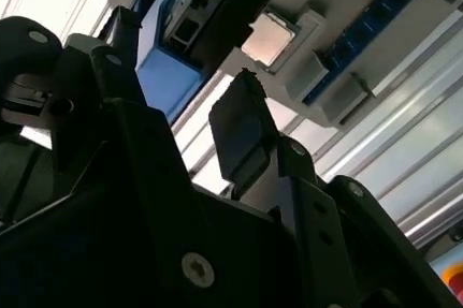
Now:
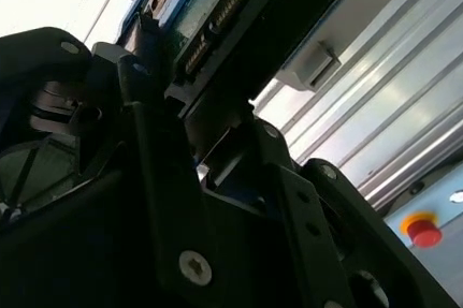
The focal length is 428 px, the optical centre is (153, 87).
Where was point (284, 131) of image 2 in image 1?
hidden
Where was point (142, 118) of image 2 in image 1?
on the gripper
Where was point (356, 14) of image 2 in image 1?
[397, 37]
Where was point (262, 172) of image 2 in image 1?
on the gripper
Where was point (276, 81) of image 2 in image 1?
[298, 112]
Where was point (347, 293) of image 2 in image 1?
on the gripper
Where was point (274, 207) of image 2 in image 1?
on the gripper
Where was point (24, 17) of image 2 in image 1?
hidden
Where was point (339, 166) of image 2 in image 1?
hidden
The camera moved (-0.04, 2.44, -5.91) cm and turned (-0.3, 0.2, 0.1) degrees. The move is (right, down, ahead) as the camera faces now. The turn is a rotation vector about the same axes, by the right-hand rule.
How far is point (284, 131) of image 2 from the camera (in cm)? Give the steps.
Match in image 1: hidden, so can't triangulate
Depth by eye ≈ 44.1 cm
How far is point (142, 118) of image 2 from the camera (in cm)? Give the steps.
Match in image 1: it moves with the camera, so can't triangulate
Depth by eye ≈ 9.2 cm
